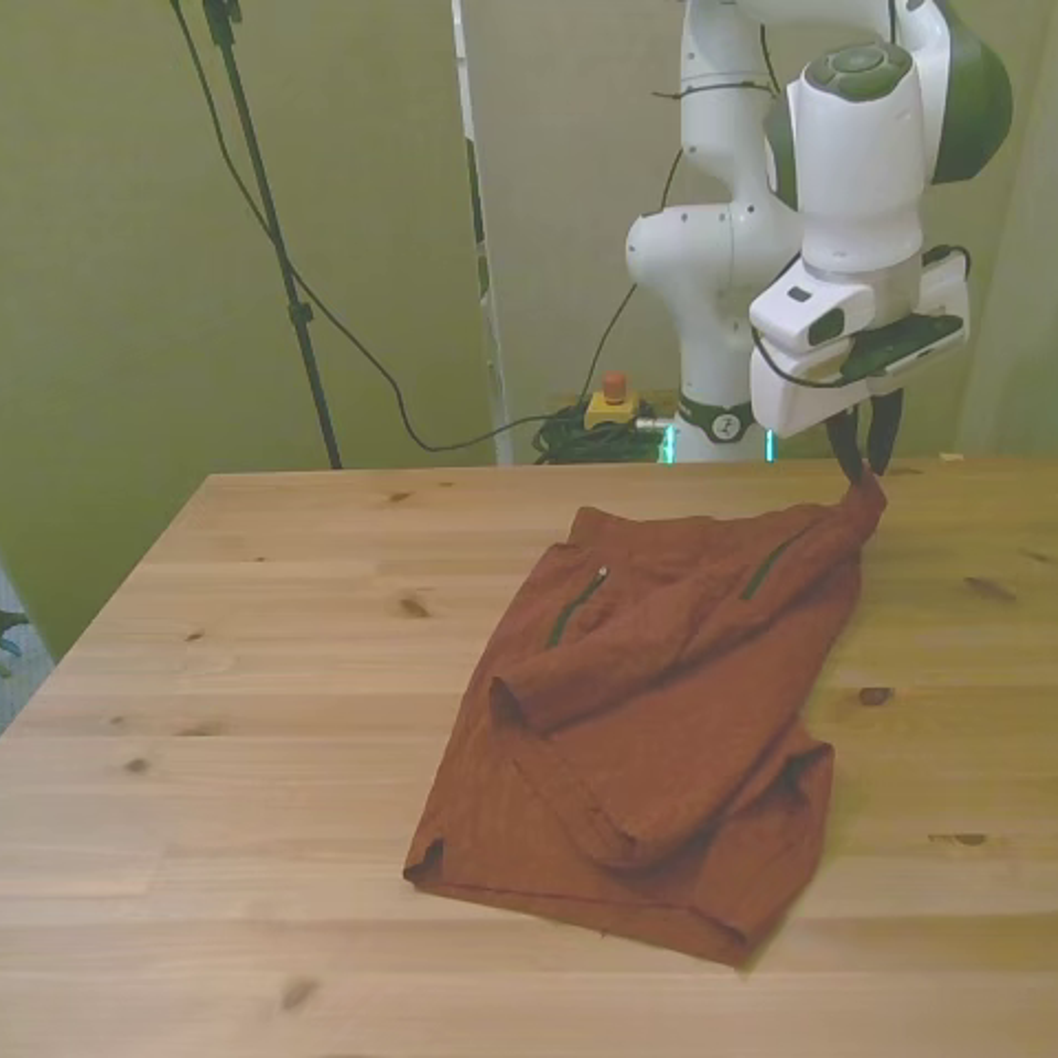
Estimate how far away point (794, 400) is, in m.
0.68
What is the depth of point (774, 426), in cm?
68.2
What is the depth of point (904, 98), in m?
0.55
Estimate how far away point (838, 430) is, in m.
0.74
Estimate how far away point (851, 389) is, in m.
0.70
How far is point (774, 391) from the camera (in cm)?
66.1
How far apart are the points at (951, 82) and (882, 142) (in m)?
0.12
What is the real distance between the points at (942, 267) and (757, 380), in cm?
17.5
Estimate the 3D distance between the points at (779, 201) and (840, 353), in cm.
12.4
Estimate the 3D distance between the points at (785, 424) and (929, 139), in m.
0.23
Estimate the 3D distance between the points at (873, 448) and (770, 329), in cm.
18.6
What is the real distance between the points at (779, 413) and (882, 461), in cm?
15.4
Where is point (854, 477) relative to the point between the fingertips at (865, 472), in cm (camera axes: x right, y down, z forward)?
-1.3, 0.5, -1.2
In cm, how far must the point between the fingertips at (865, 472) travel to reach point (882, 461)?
2.0
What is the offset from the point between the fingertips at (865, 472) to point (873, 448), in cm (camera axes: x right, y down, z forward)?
0.2, -2.0, -1.8
